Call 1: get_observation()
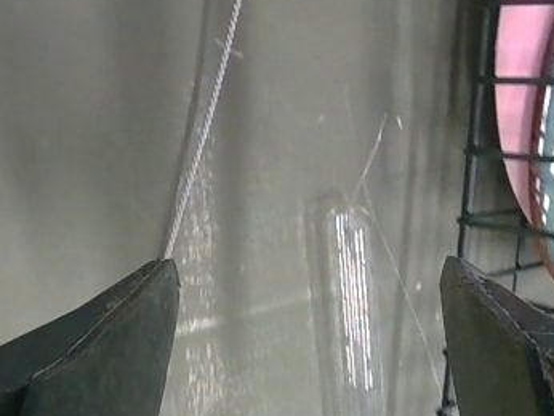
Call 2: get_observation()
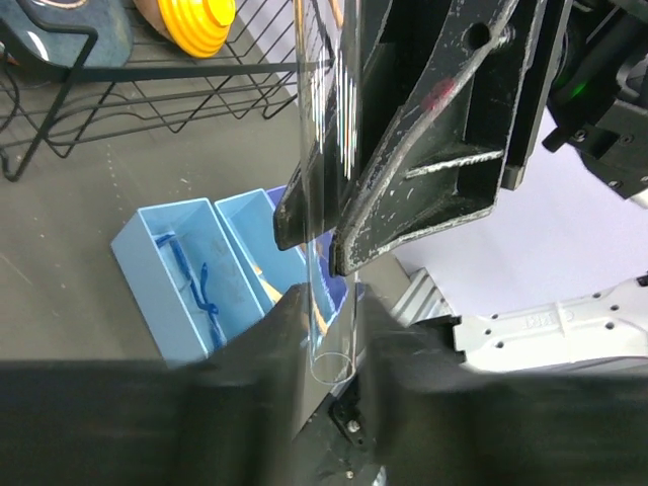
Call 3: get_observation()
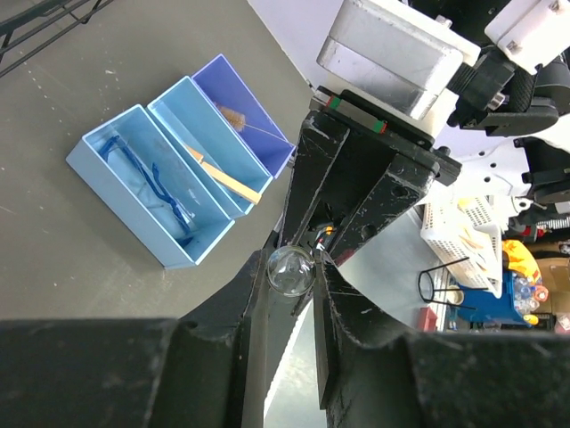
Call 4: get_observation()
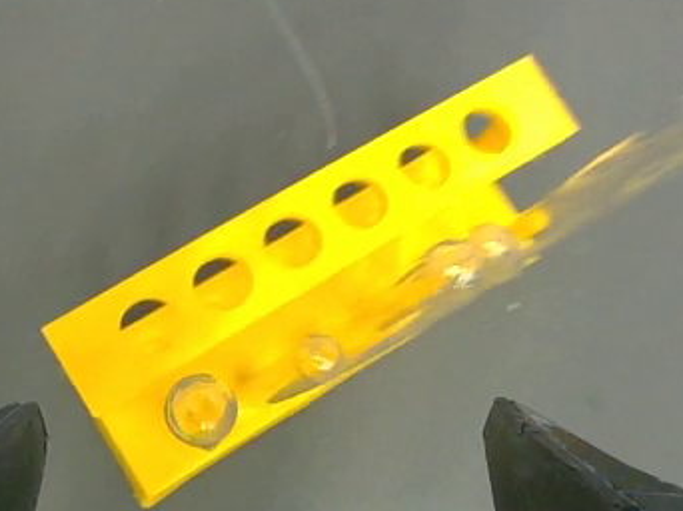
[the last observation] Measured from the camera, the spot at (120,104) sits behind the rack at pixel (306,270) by 10.2cm.
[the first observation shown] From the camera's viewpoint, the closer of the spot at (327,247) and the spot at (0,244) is the spot at (0,244).
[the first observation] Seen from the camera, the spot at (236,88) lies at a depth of 19.6cm.
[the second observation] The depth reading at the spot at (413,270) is 80.6cm.
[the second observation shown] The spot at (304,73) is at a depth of 10.5cm.
